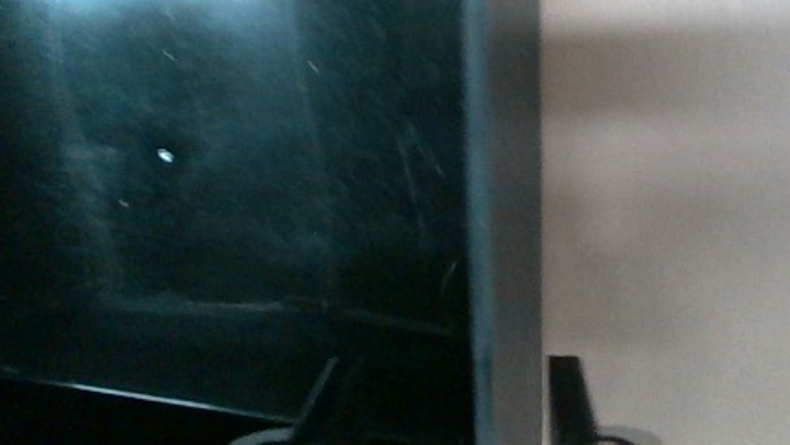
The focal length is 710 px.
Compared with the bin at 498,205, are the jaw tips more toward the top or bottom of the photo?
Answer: bottom
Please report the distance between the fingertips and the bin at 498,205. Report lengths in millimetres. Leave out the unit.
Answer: 44
